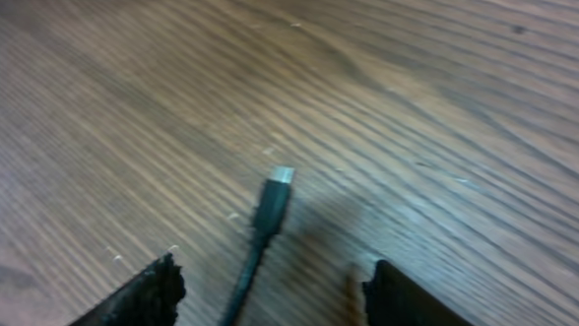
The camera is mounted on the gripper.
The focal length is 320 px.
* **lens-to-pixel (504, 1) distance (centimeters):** 15
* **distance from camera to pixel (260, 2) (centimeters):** 16
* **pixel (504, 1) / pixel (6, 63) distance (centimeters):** 26
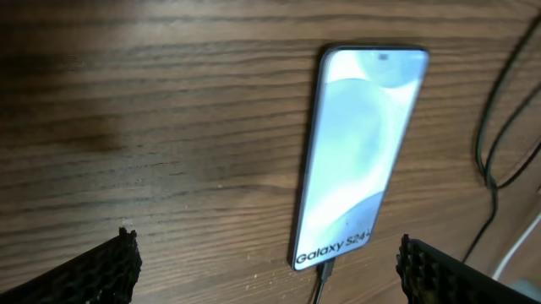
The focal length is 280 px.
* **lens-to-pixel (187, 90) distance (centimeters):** 11
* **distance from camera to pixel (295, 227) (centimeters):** 19
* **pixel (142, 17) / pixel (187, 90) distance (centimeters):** 3
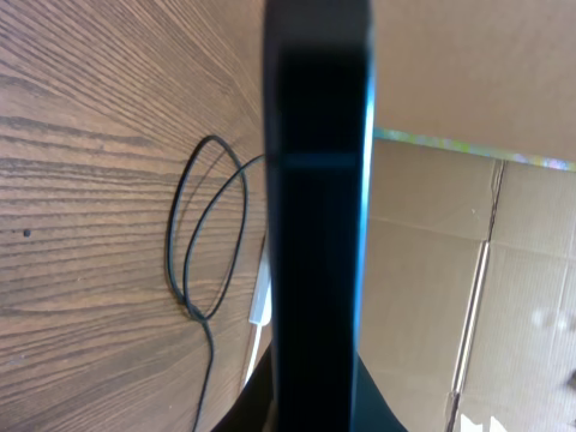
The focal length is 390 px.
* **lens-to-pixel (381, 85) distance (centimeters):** 74
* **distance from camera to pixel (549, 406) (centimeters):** 91
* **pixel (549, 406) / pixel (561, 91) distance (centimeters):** 76
